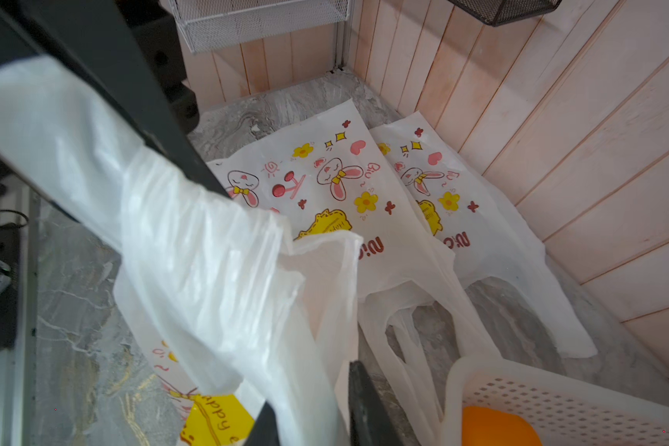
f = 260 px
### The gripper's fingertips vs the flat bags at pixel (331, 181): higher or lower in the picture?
lower

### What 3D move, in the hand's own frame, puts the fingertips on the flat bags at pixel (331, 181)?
right 0.6 cm, down 4.2 cm, forward 36.7 cm

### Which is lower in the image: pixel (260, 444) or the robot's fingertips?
pixel (260, 444)

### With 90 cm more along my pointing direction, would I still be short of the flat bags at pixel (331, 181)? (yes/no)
no

